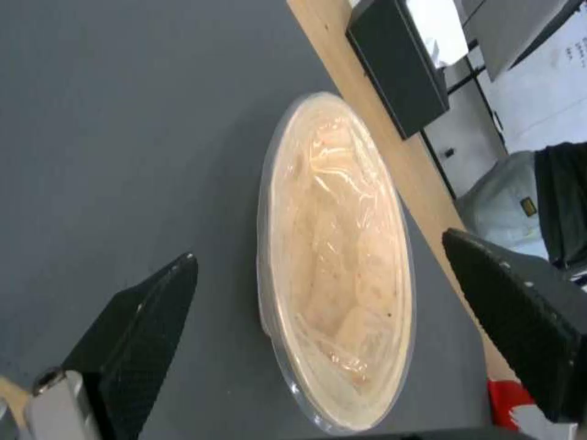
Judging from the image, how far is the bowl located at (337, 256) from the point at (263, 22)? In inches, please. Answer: 9.3
